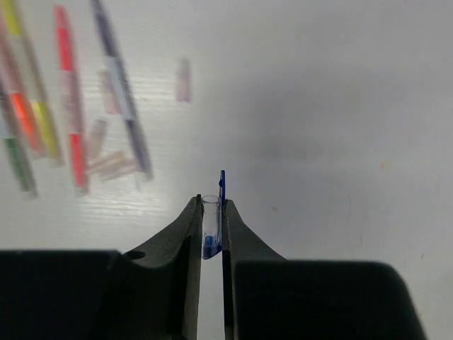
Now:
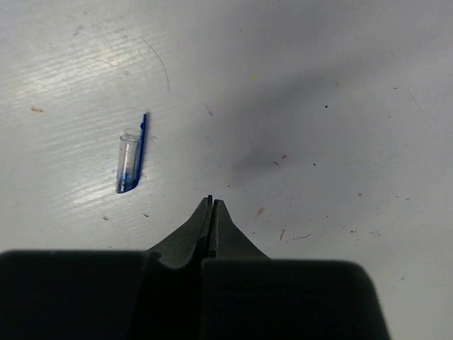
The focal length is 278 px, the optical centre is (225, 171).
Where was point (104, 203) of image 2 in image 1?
hidden
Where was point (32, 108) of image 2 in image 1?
[272, 207]
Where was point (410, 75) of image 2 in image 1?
out of view
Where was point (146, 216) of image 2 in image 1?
hidden
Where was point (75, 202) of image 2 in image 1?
hidden
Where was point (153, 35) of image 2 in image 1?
[353, 193]
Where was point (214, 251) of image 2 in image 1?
on the gripper
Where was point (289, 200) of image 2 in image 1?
hidden
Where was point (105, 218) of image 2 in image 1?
hidden
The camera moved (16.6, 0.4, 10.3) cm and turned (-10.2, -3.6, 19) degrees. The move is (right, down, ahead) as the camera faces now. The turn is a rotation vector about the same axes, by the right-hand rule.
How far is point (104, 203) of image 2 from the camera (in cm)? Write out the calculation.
In image 1: hidden, so can't triangulate
Estimated depth: about 17.8 cm
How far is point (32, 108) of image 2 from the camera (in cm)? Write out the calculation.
In image 1: (272, 207)
Lens distortion: small
Without the rotation = (272, 207) rotated by (10.2, 3.6, -19) degrees = (291, 138)
Shift in x = 291 - 32 = 259 px
Pixels from centre = 291 - 225 = 66 px
Depth = (focal length * move right - pixels from centre * move ahead) / shift = (278 * 16.6 - 66 * 10.3) / 259 = (4614.8 - 679.8) / 259 = 3935 / 259 = 15.2 cm
